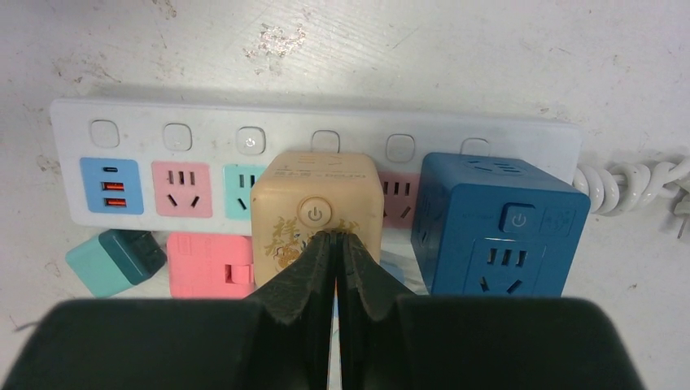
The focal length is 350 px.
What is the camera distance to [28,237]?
25.2 cm

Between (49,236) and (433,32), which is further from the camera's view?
(49,236)

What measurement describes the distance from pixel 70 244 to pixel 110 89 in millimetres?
119

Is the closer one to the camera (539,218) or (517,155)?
(539,218)

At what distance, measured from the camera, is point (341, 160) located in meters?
0.18

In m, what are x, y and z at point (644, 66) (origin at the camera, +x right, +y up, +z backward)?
(0.183, 0.078, -0.211)

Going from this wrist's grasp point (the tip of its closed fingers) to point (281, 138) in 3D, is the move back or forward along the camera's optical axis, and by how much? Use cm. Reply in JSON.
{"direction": "forward", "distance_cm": 4.8}

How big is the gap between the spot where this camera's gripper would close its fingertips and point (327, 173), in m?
0.03

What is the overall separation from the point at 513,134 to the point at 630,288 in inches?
6.55

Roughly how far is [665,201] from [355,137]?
8.56 inches

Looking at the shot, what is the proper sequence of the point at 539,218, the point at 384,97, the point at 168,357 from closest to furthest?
1. the point at 168,357
2. the point at 539,218
3. the point at 384,97

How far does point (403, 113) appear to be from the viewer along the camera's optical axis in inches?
8.39

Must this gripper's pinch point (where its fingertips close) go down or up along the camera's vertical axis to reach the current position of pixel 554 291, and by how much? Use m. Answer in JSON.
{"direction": "down", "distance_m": 0.025}

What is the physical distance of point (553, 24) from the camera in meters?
0.20

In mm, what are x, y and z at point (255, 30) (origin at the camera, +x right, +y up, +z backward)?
(-51, 97, -208)

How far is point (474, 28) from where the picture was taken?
0.21 m

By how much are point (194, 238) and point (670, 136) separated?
0.31m

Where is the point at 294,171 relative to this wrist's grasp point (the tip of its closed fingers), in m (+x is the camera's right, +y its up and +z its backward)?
(-0.018, 0.028, -0.007)

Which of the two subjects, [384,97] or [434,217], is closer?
[434,217]

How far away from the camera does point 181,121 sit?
19.5cm

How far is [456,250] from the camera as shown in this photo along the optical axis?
0.15 meters

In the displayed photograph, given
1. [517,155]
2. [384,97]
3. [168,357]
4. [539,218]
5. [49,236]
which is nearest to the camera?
[168,357]

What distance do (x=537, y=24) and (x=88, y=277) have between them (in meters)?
0.32

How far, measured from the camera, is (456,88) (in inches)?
8.52

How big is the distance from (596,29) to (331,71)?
15.8 centimetres

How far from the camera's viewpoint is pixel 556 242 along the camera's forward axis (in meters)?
0.15

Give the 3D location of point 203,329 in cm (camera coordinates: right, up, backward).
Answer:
(-1.3, -1.2, -3.2)
